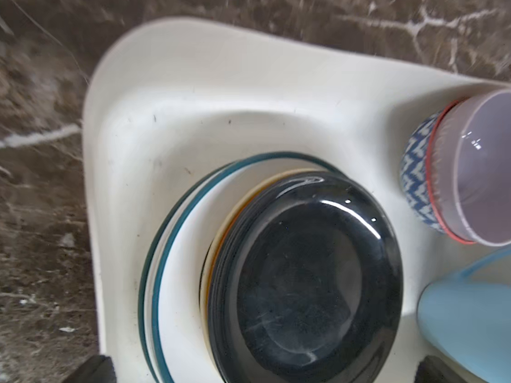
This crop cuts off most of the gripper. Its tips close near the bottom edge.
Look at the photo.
The fingertips would draw even with the light blue mug at (488, 332) after a forward move of 11.4 centimetres.
To line up with the red-rimmed patterned bowl at (415, 171), the gripper must shift right.
The black plate at (304, 299) sits 11.6 centimetres from the gripper's fingertips.
The left/right gap between the gripper fingers and the light blue mug at (488, 332) measures 18.5 centimetres right.
